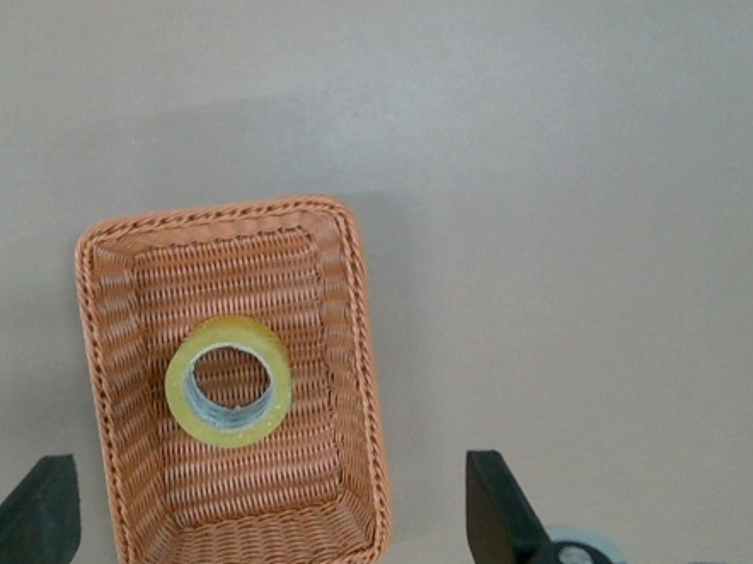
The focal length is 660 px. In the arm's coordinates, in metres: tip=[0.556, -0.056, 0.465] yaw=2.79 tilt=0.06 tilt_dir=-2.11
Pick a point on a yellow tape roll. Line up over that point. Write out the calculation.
Yellow tape roll: at (222, 426)
Going straight down, the gripper lands at: (295, 258)
Error right in the image: about -0.066 m
Error up in the image: about -0.145 m
Image right, in the arm's axes = (cos(yaw), sin(yaw)) = (cos(2.79), sin(2.79)) = (-0.939, 0.344)
Image up, in the arm's axes = (-sin(yaw), cos(yaw)) = (-0.344, -0.939)
Move = error right * image right + error up * image up = -0.066 * (-0.939, 0.344) + (-0.145) * (-0.344, -0.939) = (0.112, 0.113) m
New position = tip + move = (0.556, -0.056) + (0.112, 0.113) = (0.668, 0.057) m
Length of the move = sqrt(0.112^2 + 0.113^2) = 0.159 m
Lined up already (within 0.02 m)? 0.159 >= 0.02, so no
